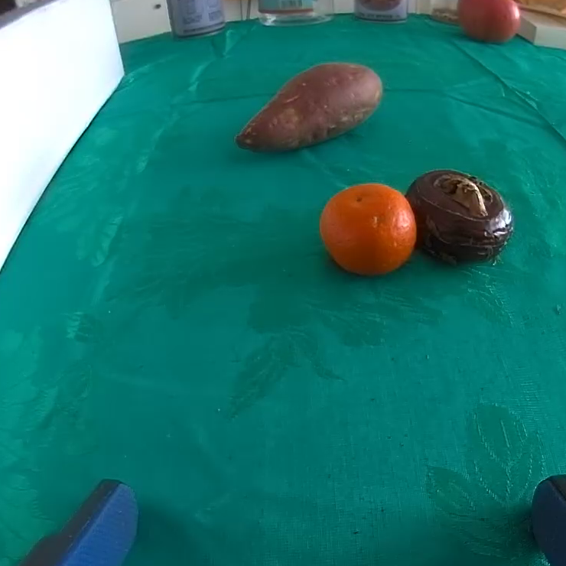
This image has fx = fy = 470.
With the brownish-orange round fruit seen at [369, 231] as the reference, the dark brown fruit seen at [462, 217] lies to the right in the picture.
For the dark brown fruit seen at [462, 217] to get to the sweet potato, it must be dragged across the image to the left.
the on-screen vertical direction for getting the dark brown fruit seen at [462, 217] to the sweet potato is up
